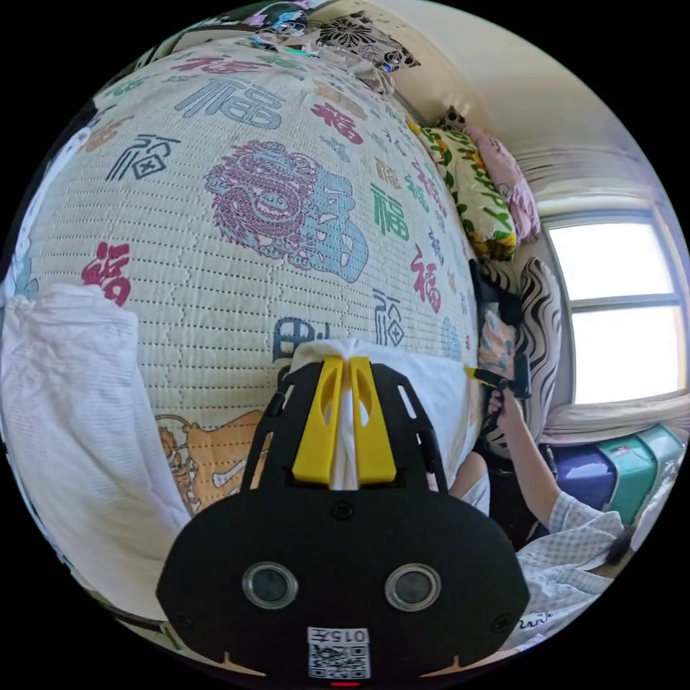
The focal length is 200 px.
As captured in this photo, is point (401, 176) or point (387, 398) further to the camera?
point (401, 176)

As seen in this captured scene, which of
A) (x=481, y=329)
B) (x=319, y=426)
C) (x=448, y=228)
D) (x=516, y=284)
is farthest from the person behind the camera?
(x=516, y=284)

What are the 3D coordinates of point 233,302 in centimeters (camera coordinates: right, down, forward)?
(-7.5, -3.3, 11.8)

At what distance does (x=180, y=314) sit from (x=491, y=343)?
0.750 metres

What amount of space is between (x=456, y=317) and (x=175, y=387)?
18.61 inches

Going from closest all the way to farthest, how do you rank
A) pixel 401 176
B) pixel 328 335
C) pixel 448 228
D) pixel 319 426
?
pixel 319 426 < pixel 328 335 < pixel 401 176 < pixel 448 228

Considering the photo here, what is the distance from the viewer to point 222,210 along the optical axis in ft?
0.356

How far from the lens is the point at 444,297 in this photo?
1.179 ft

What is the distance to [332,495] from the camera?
0.162 ft

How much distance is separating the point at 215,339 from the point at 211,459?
0.077 m

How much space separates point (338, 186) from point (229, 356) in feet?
0.716

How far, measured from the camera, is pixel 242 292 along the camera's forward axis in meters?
0.122

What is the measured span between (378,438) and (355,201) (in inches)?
9.98

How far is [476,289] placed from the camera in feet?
1.992

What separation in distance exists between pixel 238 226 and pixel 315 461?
0.515 feet

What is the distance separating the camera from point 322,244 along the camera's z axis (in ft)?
0.551

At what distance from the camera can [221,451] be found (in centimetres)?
10.5

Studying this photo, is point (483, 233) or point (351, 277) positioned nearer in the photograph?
point (351, 277)

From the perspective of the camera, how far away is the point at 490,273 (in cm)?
81.5

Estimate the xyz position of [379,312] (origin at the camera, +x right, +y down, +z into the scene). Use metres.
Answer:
(0.035, -0.044, 0.218)

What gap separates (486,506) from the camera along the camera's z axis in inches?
14.50

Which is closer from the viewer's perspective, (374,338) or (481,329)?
(374,338)

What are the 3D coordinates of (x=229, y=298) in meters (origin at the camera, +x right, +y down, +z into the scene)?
(-0.077, -0.035, 0.116)
